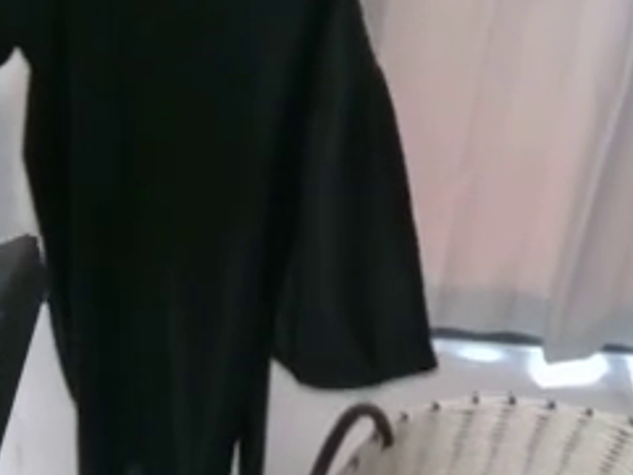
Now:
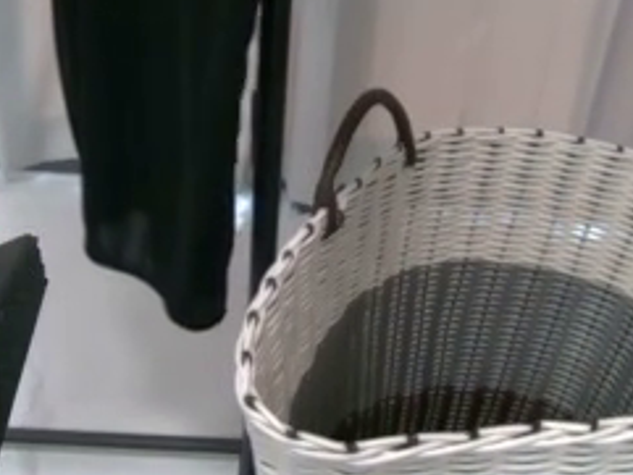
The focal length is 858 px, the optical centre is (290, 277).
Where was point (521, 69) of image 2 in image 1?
[507, 217]
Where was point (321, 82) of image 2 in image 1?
hidden
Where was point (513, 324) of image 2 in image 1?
out of view
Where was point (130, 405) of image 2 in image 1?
out of view
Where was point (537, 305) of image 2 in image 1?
out of view
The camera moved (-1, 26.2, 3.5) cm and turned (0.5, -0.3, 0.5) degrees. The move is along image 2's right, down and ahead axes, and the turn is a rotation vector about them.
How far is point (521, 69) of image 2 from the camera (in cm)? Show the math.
Match in image 1: (507, 217)
Lens distortion: small
With the camera's turn undone = (507, 217) rotated by (-0.5, 0.3, -0.5) degrees = (511, 223)
Disparity in y = 223 - 69 = 154 px
Pixels from centre = 223 - 277 = -54 px
Depth = (focal length * move down - pixels from centre * move ahead) / disparity = (858 * 26.2 - (-54) * 3.5) / 154 = (22479.6 - (-189)) / 154 = 22668.6 / 154 = 147.2 cm
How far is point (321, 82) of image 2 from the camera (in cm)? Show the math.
Match in image 1: hidden, so can't triangulate
Estimated depth: about 142.8 cm
